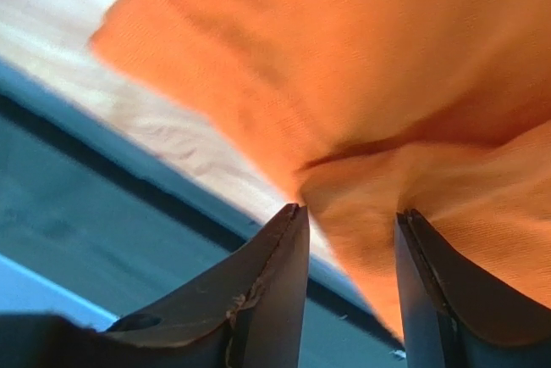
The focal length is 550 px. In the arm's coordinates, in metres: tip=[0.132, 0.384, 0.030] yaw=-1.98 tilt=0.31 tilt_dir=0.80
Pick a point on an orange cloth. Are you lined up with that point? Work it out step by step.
Orange cloth: pixel (548, 43)
Going straight down, the gripper lands at: (355, 196)
Error right in the picture ≈ 0.040 m
Error up in the picture ≈ 0.052 m
Picture right, in the arm's axes = (cos(yaw), sin(yaw)) = (cos(-1.98), sin(-1.98)) = (-0.398, -0.917)
Picture up, in the arm's axes = (-sin(yaw), cos(yaw)) = (0.917, -0.398)
Move = error right * picture right + error up * picture up = 0.040 * (-0.398, -0.917) + 0.052 * (0.917, -0.398) = (0.032, -0.057) m
Target = tip + move = (0.132, 0.384) + (0.032, -0.057) = (0.164, 0.327) m
Length of the move = sqrt(0.032^2 + (-0.057)^2) = 0.065 m
Lined up (within 0.02 m)? 0.065 >= 0.02, so no
